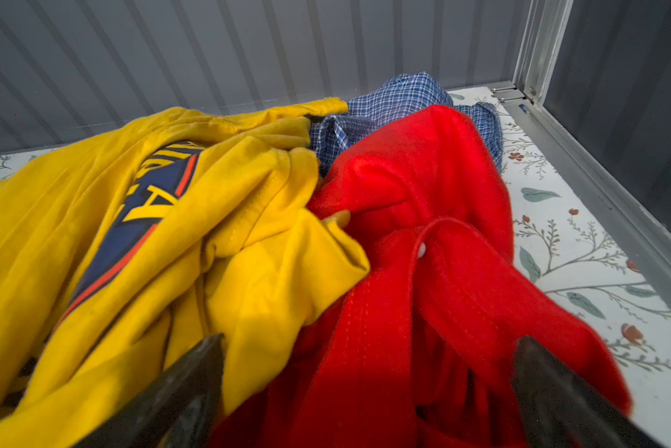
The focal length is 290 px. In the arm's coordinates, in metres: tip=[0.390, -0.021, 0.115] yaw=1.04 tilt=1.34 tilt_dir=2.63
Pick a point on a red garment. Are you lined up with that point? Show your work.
Red garment: at (418, 268)
Spot straight below the gripper: (370, 368)
Offset right in the picture ≈ 0.020 m
Offset up in the picture ≈ 0.031 m
Picture right, in the arm's axes = (cos(yaw), sin(yaw)) = (cos(1.04), sin(1.04)) = (0.506, 0.862)
Picture up, in the arm's axes = (-sin(yaw), cos(yaw)) = (-0.862, 0.506)
Move = offset right · picture right + offset up · picture up = 0.020 · (0.506, 0.862) + 0.031 · (-0.862, 0.506) = (-0.017, 0.033) m
New position = tip + move = (0.390, -0.021) + (-0.017, 0.033) = (0.373, 0.012) m
Length of the move = √((-0.017)² + 0.033²) = 0.037 m
Lined up (within 0.02 m)? 0.037 ≥ 0.02, so no
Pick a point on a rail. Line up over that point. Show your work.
Rail: at (644, 224)
Spot straight below the gripper: (370, 368)
Offset right in the picture ≈ 0.240 m
Offset up in the picture ≈ 0.137 m
Picture right, in the arm's axes = (cos(yaw), sin(yaw)) = (cos(1.04), sin(1.04)) = (0.506, 0.862)
Picture up, in the arm's axes = (-sin(yaw), cos(yaw)) = (-0.862, 0.506)
Move = offset right · picture right + offset up · picture up = 0.240 · (0.506, 0.862) + 0.137 · (-0.862, 0.506) = (0.003, 0.276) m
New position = tip + move = (0.390, -0.021) + (0.003, 0.276) = (0.393, 0.255) m
Length of the move = √(0.003² + 0.276²) = 0.276 m
Lined up before the move (within 0.02 m)? 0.276 ≥ 0.02, so no
